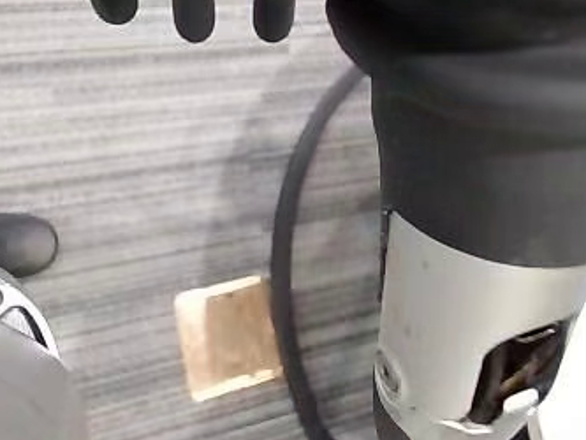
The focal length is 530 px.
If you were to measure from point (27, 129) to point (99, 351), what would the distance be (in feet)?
0.794

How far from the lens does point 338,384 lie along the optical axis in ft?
2.041

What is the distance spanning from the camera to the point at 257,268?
60.4cm

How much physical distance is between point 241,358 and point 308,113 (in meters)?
0.292

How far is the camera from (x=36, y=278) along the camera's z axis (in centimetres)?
52.5

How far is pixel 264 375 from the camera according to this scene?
59.7cm

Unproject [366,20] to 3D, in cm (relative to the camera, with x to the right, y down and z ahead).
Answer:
(1.0, -2.7, 6.9)

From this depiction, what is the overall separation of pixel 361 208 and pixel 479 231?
57.7 centimetres

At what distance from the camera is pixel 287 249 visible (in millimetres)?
611

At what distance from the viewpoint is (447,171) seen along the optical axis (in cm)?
7.3

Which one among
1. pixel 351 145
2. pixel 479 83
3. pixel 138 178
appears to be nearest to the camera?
pixel 479 83

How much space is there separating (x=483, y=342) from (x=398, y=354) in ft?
0.056

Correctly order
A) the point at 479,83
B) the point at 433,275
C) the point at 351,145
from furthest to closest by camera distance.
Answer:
the point at 351,145 → the point at 433,275 → the point at 479,83

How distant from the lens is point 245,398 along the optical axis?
588 mm

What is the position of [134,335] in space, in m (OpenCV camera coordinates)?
(-0.165, 0.119, 0.555)

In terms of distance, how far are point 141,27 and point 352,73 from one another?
10.31 inches

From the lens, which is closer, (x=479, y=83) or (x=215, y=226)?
(x=479, y=83)

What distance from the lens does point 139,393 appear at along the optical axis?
0.552m

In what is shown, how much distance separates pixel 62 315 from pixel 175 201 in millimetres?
163

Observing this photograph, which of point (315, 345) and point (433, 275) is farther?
point (315, 345)

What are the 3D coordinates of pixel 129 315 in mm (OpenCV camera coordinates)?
(-171, 99, 555)

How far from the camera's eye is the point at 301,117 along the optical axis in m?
0.636

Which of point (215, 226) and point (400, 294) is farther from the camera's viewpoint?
point (215, 226)
